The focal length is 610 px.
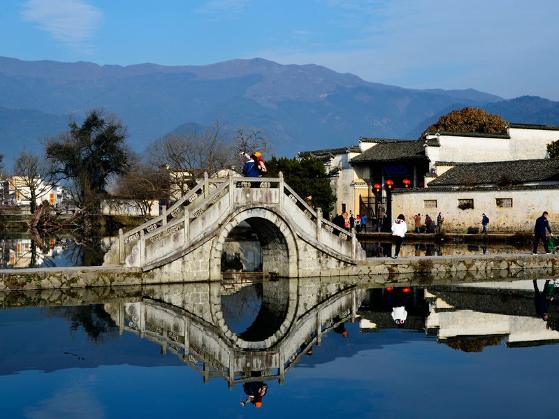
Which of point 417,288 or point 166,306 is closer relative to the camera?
point 166,306

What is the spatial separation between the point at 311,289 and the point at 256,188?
3550 millimetres

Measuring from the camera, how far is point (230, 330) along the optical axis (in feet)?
41.4

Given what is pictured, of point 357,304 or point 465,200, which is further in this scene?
point 465,200

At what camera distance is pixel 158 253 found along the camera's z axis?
1797cm

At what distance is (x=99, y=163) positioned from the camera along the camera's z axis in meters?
66.1

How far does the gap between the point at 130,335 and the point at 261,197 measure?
25.6ft

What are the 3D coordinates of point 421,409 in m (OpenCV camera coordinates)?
(1.88, 2.65, 8.11)

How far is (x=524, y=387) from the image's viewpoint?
29.5ft

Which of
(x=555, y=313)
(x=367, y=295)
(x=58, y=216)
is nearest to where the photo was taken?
(x=555, y=313)

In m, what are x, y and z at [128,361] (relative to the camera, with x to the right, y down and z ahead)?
(-2.59, 2.60, 10.54)

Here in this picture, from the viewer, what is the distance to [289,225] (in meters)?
19.1

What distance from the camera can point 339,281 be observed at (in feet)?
64.0

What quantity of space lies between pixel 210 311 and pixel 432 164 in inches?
1382

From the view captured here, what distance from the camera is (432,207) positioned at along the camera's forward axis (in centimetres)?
4255

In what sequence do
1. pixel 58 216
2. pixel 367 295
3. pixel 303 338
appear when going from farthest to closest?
1. pixel 58 216
2. pixel 367 295
3. pixel 303 338

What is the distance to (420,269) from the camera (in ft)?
69.5

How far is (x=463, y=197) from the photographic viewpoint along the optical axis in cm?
4097

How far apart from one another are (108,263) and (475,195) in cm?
2862

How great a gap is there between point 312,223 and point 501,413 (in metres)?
12.2

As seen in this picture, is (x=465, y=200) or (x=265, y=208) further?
(x=465, y=200)

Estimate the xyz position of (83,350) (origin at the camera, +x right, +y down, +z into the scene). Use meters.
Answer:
(-3.56, 2.55, 11.17)

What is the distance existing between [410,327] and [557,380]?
4124mm
